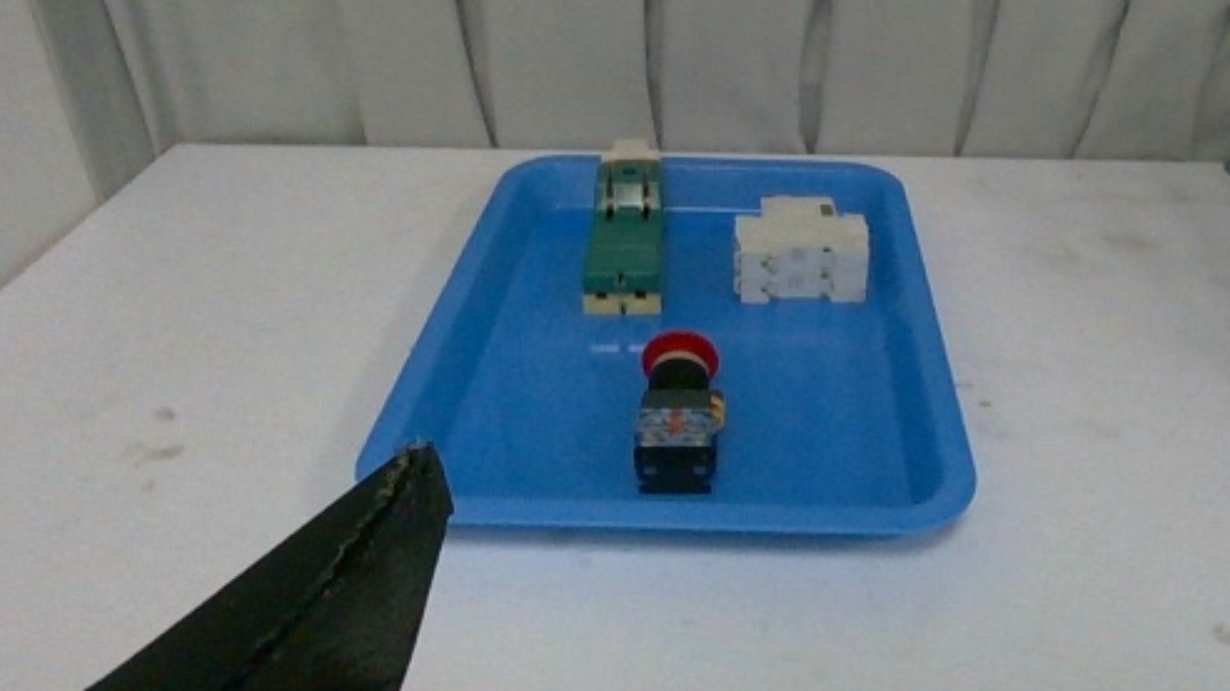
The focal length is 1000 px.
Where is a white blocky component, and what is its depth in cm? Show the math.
Location: (807, 248)
Edges: (734, 250), (866, 250)
Size in pixels = 866 - 734 = 132 px
Real size ≈ 7.6 cm
Distance = focal length * real size / size in pixels = 1000 * 7.6 / 132 = 57.6 cm
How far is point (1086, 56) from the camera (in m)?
0.70
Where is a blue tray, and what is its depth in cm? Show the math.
Location: (525, 385)
Edges: (421, 337), (944, 351)
Size in pixels = sqrt((944 - 421)^2 + (351 - 337)^2) = 523 px
Real size ≈ 26.2 cm
Distance = focal length * real size / size in pixels = 1000 * 26.2 / 523 = 50.1 cm
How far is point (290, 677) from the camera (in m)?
0.07
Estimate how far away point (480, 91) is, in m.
0.74
